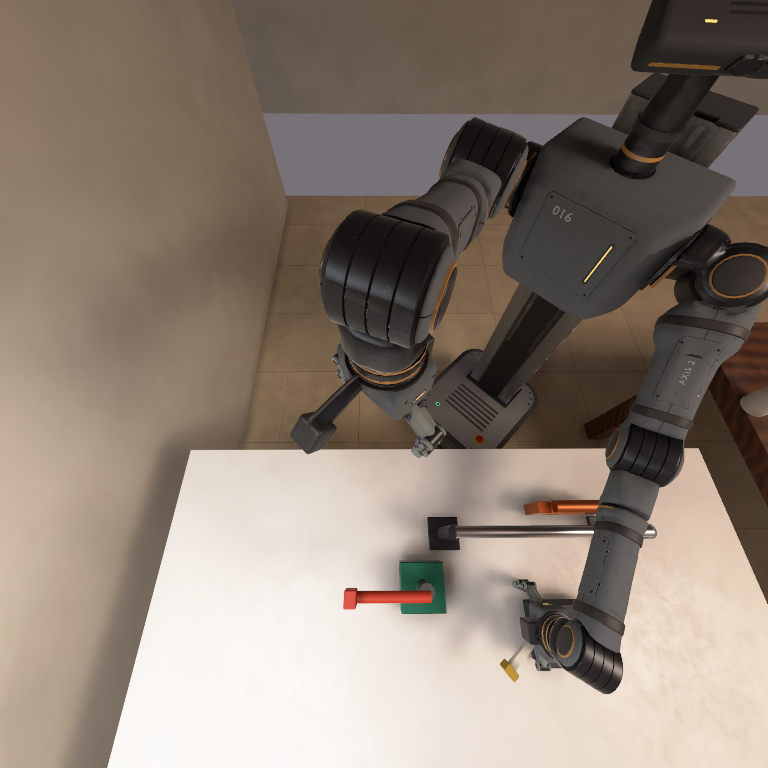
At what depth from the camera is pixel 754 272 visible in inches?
17.62

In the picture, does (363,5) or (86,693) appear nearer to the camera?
(86,693)

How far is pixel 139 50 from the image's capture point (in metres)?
0.923

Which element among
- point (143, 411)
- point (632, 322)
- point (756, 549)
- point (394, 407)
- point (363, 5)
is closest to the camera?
point (394, 407)

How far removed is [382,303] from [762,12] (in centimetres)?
51.8

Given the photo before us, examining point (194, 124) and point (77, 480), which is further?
point (194, 124)

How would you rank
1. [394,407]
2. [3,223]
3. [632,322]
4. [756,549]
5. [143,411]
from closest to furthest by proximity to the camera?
[394,407], [3,223], [143,411], [756,549], [632,322]

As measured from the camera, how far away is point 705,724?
1.987 ft

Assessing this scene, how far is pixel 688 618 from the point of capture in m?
0.678

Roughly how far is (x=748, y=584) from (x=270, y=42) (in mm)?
4016

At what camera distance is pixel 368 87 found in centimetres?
278.5

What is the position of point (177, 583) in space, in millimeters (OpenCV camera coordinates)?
(-453, 437, 701)

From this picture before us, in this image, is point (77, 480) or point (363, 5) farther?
point (363, 5)

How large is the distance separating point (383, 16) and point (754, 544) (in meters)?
3.967

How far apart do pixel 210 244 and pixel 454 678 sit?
1580mm

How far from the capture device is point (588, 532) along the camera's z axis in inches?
24.12

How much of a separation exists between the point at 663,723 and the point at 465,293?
1.866 m

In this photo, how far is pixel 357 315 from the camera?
0.175 m

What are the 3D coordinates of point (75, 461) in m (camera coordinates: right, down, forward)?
(-0.702, 0.176, 0.727)

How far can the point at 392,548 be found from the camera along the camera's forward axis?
0.733 metres

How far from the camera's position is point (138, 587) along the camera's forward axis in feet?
3.001

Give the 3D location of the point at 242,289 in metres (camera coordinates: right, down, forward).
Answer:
(-0.709, -0.474, 1.602)

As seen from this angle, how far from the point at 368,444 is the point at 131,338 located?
1034 mm
